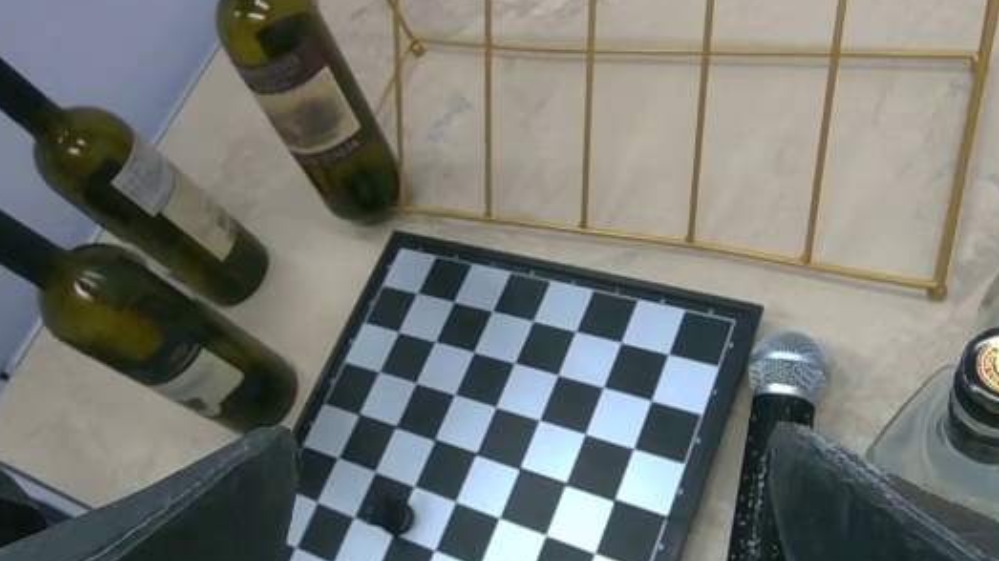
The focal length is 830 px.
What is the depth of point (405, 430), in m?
0.613
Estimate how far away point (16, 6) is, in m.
0.796
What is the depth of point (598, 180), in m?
0.679
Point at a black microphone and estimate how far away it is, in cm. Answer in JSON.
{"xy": [786, 359], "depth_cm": 51.2}
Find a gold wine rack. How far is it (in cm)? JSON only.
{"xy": [409, 44], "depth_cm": 82.9}
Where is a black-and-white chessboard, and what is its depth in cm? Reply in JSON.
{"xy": [528, 384], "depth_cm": 59.6}
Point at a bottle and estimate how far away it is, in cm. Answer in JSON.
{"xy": [123, 317], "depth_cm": 53.3}
